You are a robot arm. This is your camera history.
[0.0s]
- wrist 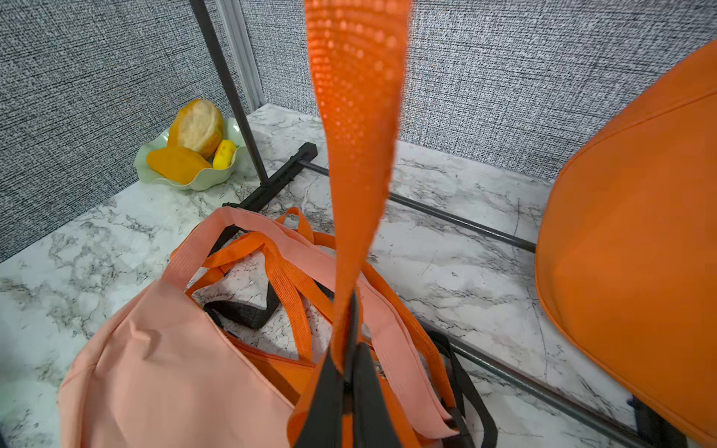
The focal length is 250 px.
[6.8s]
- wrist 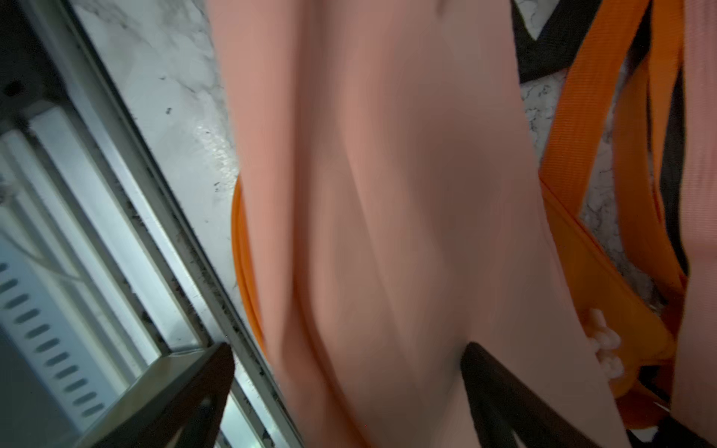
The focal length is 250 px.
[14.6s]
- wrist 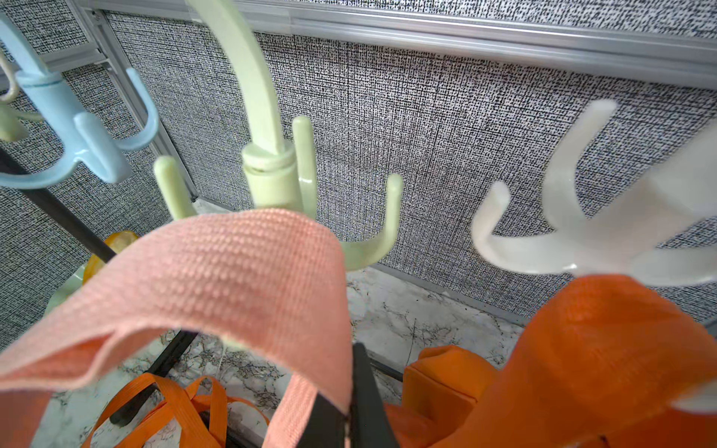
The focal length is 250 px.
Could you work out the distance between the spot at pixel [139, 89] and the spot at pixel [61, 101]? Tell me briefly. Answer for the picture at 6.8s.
The distance is about 1.7 inches.
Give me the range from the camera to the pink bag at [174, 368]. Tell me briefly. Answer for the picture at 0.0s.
9.0 inches, roughly.
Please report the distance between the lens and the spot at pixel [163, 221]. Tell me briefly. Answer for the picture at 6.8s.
Estimated at 6.3 inches.
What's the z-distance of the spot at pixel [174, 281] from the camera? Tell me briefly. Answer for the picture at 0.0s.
Approximately 12.6 inches.
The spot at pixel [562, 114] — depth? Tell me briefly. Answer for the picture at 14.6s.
Around 12.3 inches.
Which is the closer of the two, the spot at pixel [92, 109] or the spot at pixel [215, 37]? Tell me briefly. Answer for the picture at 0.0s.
The nearer one is the spot at pixel [215, 37].
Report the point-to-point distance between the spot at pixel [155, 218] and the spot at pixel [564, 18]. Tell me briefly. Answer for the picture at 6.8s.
Roughly 10.9 inches in a straight line.
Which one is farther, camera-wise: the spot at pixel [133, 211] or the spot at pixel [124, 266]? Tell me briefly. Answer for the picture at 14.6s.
The spot at pixel [133, 211], by depth.
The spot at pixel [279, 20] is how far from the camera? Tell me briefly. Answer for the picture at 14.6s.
About 13.3 inches.
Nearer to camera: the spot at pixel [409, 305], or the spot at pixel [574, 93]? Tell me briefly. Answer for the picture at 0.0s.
That would be the spot at pixel [409, 305].
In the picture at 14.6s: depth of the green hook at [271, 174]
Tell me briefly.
Approximately 3.2 inches.
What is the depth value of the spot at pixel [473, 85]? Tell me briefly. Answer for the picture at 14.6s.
13.1 inches from the camera.
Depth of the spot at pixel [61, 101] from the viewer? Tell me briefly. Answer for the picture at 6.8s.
I'd estimate 5.7 inches.
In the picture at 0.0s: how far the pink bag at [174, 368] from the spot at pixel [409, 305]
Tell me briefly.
I get 10.6 inches.
